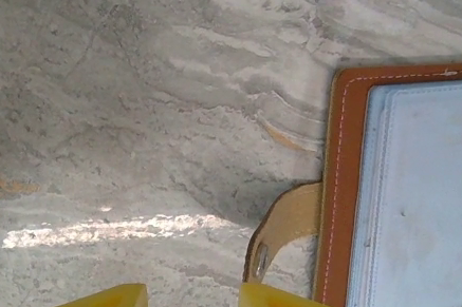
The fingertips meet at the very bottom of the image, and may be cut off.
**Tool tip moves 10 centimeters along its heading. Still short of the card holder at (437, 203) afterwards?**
no

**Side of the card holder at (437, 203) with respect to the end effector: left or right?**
right

